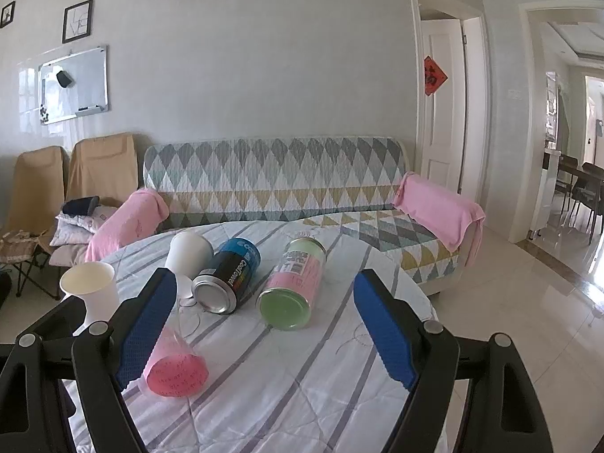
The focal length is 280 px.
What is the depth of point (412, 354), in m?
0.063
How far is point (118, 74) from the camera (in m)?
1.354
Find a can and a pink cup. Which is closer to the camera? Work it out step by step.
Can: pixel (220, 285), depth: about 31.5 cm
Pink cup: pixel (175, 371), depth: about 20.4 cm
Comparison: 20.4 < 31.5
Answer: pink cup
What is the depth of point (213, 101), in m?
1.483
